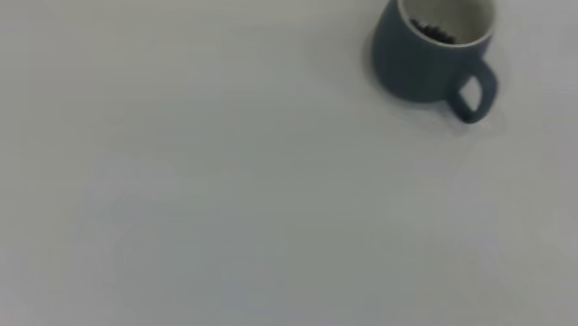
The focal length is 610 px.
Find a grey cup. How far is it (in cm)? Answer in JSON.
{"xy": [432, 46], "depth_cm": 48.5}
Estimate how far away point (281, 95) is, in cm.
55.0
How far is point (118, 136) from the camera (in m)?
0.52
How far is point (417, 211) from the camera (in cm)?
53.1
